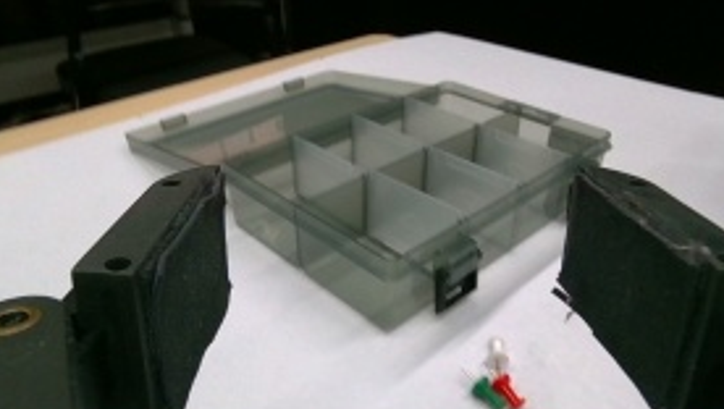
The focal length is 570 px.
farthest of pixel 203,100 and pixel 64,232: Pixel 203,100.
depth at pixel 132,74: 1.23 metres.
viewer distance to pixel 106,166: 0.39 metres.
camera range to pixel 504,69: 0.60 metres.
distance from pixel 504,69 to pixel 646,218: 0.54 metres.
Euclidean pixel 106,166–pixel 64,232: 0.08 metres.
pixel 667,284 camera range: 0.08 metres.
